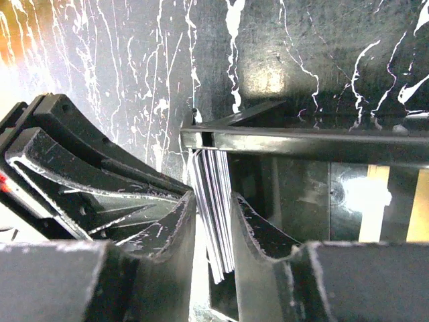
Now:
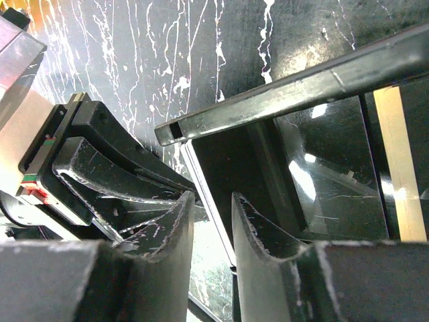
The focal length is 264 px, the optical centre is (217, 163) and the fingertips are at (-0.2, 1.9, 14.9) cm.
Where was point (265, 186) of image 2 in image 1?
[241, 189]
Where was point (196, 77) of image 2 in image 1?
[174, 98]
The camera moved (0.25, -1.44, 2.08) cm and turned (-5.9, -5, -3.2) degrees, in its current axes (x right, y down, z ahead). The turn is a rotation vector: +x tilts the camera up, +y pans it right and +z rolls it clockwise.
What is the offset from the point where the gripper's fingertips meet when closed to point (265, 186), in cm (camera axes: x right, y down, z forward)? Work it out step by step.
In image 1: (241, 189)
Lens distortion: small
Corrected for the turn = (241, 189) rotated by (5.9, 5, 3.2) degrees = (264, 164)
Parallax in y = 164 - 186 = -22 px
Pixels from centre = 164 - 163 = 1 px
Depth = (focal length × move down - pixels from centre × move ahead) / parallax = (264 × (-1.44) - 1 × 2.08) / (-22) = (-380.16 - 2.08) / (-22) = -382.24 / (-22) = 17.4 cm
Right of the camera = (x - centre x) × depth / focal length = (265 - 217) × 17.4 / 264 = 3.2 cm
Down from the camera = (y - centre y) × depth / focal length = (186 - 163) × 17.4 / 264 = 1.5 cm
Offset = (right, down, depth) - fingertips = (3.2, 1.5, 17.4) - (-0.2, 1.9, 14.9) = (3.4, -0.4, 2.5) cm
Would the fingertips close on that exact spot? no
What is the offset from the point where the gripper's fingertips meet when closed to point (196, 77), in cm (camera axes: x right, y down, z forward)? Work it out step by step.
In image 1: (174, 98)
Lens distortion: small, but there's too little parallax to triangulate reliably
Depth ≈ 19.8 cm
Right of the camera = (x - centre x) × depth / focal length = (196 - 217) × 19.8 / 264 = -1.6 cm
Down from the camera = (y - centre y) × depth / focal length = (77 - 163) × 19.8 / 264 = -6.5 cm
Offset = (right, down, depth) - fingertips = (-1.6, -6.5, 19.8) - (-0.2, 1.9, 14.9) = (-1.4, -8.4, 4.9) cm
Would the fingertips close on that exact spot? no
